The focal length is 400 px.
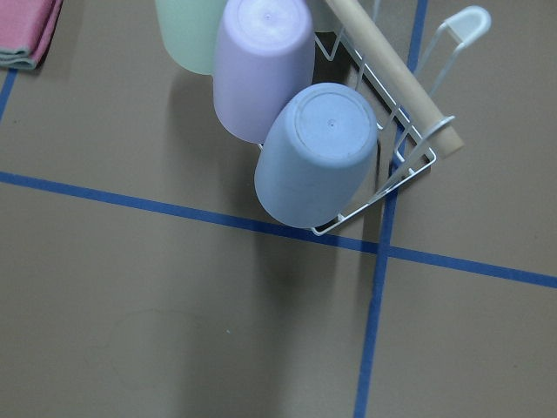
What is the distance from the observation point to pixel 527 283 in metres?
0.356

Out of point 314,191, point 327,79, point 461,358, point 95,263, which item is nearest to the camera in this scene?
point 314,191

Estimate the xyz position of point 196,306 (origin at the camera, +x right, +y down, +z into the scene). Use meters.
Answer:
(-0.075, 0.089, 0.364)

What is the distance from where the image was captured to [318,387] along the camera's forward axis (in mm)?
348

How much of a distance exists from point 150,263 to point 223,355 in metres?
0.107

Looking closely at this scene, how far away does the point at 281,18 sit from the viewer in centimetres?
23.8

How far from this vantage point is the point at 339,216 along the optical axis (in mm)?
364

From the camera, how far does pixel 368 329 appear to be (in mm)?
355

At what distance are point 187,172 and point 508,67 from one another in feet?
1.084

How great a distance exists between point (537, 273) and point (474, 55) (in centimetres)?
21.7

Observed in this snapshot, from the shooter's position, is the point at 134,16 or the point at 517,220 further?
the point at 134,16

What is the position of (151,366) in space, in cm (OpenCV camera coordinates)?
(-11.3, 14.1, 35.7)

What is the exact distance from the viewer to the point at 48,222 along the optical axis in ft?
1.258

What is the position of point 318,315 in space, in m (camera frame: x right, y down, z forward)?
(0.036, 0.097, 0.359)

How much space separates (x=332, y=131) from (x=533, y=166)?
259 millimetres

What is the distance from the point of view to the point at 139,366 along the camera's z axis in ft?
1.171

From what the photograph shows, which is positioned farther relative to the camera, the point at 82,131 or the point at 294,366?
the point at 82,131

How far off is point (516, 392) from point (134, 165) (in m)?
0.400

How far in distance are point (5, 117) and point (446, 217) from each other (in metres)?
0.443

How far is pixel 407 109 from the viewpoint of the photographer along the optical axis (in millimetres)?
215

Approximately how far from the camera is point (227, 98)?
28.7 centimetres

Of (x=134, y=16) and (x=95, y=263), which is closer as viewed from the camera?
(x=95, y=263)

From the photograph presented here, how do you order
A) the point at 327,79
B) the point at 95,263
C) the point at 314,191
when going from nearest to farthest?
the point at 314,191
the point at 95,263
the point at 327,79
